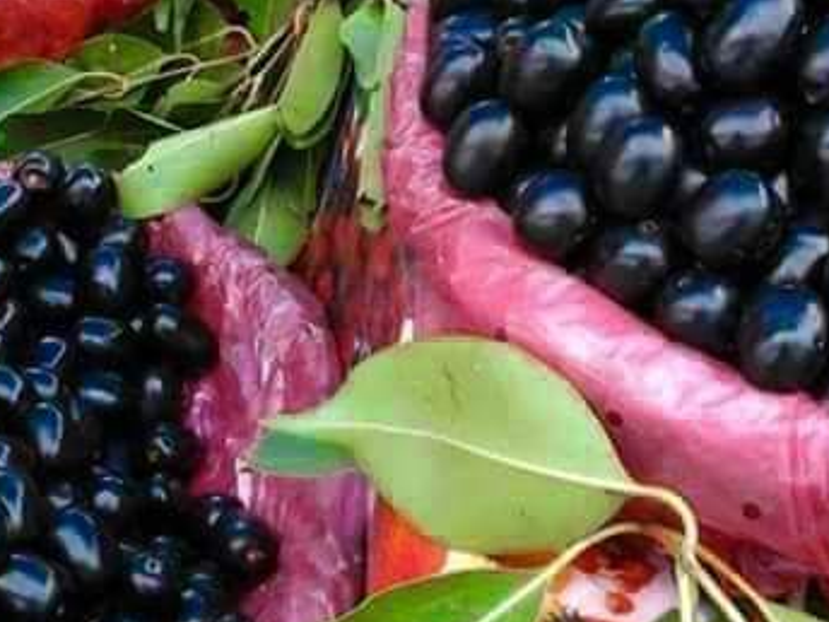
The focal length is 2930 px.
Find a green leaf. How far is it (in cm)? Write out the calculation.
Pixel: (468, 444)
Endpoints: (275, 420), (632, 488)
Apparent size = sqrt((632 - 275)**2 + (488 - 420)**2) = 363 px
Physical size ~ 9.4 cm
Distance = focal length * physical size / apparent size = 2930 * 9.4 / 363 = 75.9 cm
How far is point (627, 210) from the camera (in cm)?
79.6
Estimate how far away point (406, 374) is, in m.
0.762
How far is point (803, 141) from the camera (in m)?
0.781
